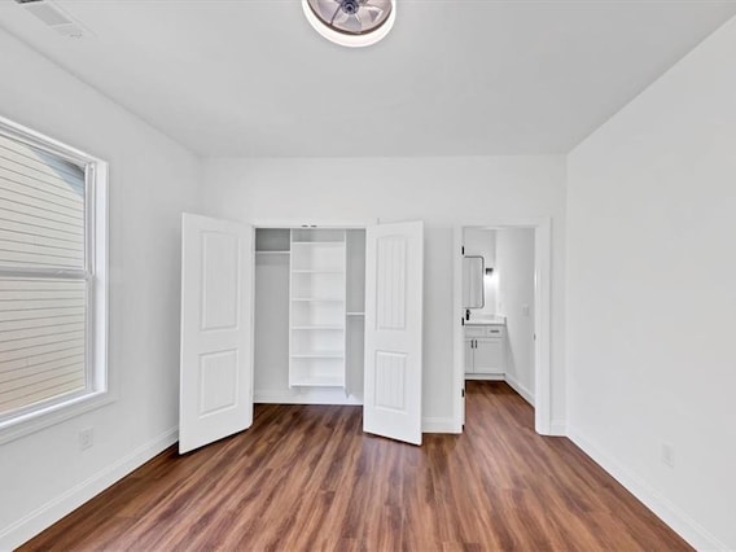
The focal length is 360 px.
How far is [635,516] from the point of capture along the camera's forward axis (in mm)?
2195

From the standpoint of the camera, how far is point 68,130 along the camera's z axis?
7.87 ft

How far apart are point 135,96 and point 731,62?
11.8 feet

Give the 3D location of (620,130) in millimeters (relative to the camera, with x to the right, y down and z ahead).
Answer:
(1912, -1104, 2646)

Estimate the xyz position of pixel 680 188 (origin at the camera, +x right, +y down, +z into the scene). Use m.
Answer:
(1.86, -0.52, 2.06)

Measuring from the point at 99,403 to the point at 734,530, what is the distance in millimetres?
3753

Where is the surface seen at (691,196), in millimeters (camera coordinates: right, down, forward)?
(1852, -456, 1980)

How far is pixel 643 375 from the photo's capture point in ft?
7.82

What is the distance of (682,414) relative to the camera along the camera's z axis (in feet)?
6.66

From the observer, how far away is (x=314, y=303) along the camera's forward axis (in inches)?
173

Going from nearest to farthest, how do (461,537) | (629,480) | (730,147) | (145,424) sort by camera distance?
(730,147) < (461,537) < (629,480) < (145,424)

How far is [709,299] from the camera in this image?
6.07 ft

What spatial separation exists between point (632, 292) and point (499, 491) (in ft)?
5.63

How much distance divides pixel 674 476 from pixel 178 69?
3899 millimetres

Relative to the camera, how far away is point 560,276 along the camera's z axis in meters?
3.51

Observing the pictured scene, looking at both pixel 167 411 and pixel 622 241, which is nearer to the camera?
pixel 622 241

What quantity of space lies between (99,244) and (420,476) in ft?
9.51

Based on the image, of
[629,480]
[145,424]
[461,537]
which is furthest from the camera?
[145,424]

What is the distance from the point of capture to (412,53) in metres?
2.04

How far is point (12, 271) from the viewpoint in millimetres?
2110

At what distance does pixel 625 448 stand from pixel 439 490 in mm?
1391

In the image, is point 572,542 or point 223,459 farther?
point 223,459

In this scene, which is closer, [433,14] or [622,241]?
[433,14]
